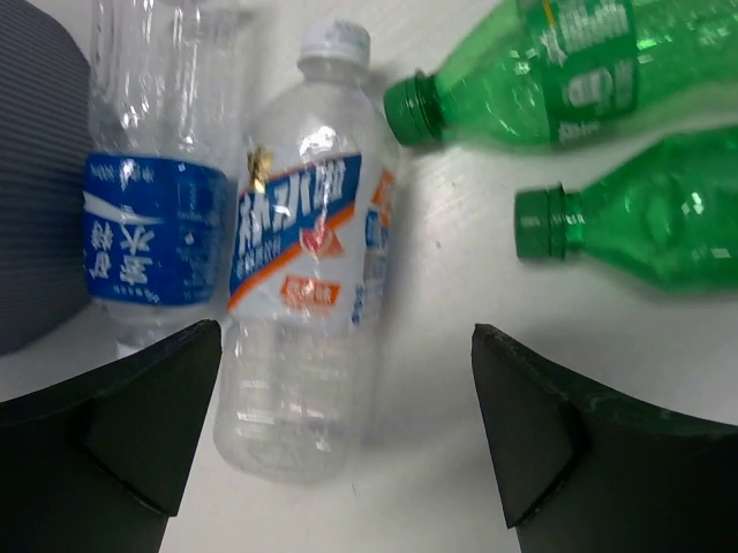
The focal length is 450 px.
Work out how far the spot at pixel column 74, row 303 is from the camera's viewpoint.
a) 0.468 meters b) 0.795 meters c) 0.275 meters
c
Please tell me the depth of the spot at pixel column 174, row 335 as seen from the camera.
a) 0.075 meters b) 0.127 meters
b
So how far away from us is the spot at pixel column 465, row 346 in this picture?
a) 0.222 meters b) 0.024 meters c) 0.106 meters d) 0.050 meters
a
distance the spot at pixel column 465, row 346 and the spot at pixel column 547, row 266
a) 0.168 meters b) 0.054 meters c) 0.095 meters d) 0.296 meters
b
Next, the distance between the spot at pixel column 174, row 335 and the spot at pixel column 74, row 303.
a) 0.321 meters b) 0.192 meters
b
